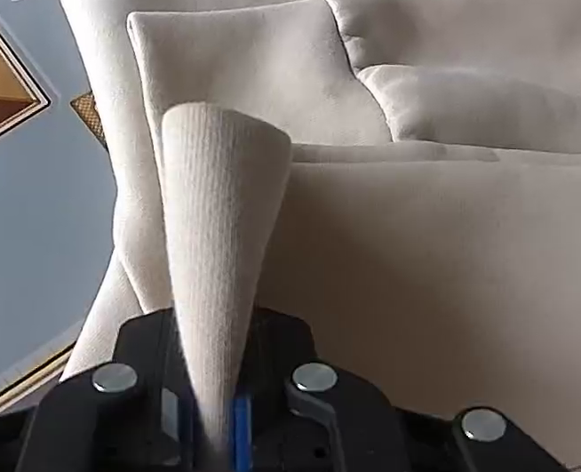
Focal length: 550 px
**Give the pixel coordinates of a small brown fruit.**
No small brown fruit in this image.

**Ranking the spot at column 544, row 86 and the spot at column 246, row 99 by distance from the camera, which comes out farther?**
spot at column 544, row 86

**Next: the spot at column 534, row 271 or the spot at column 192, row 240, which is closer to the camera?**
spot at column 192, row 240

**dist the ribbed cream cuff at column 220, row 215 to the spot at column 307, row 206? (in cm) Leave out the unit.**
4.0

